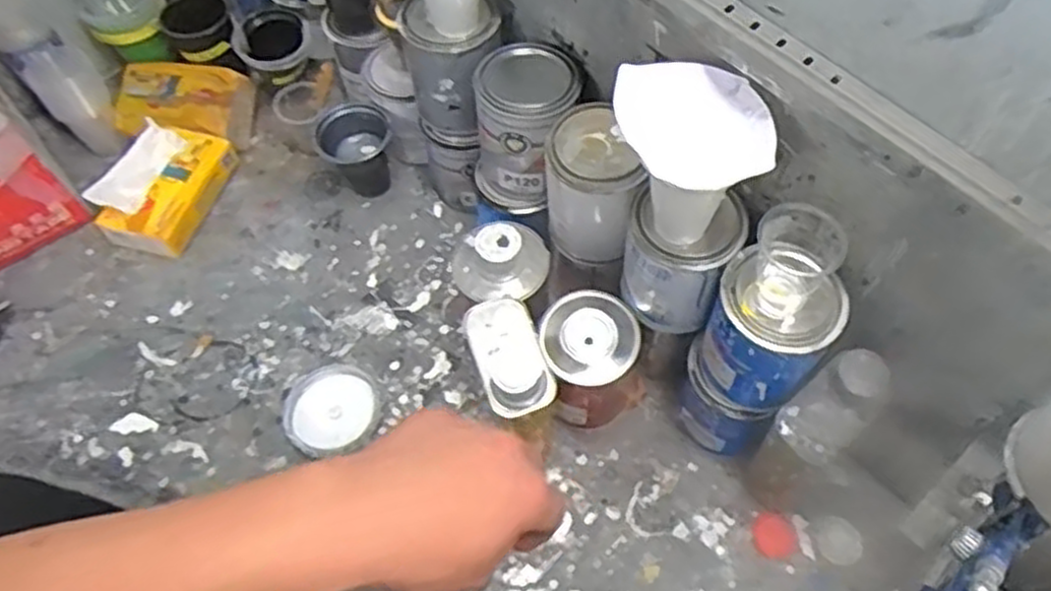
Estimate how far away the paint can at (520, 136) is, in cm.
84.9
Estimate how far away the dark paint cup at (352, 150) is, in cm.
100.1
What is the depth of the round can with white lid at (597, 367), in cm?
83.0
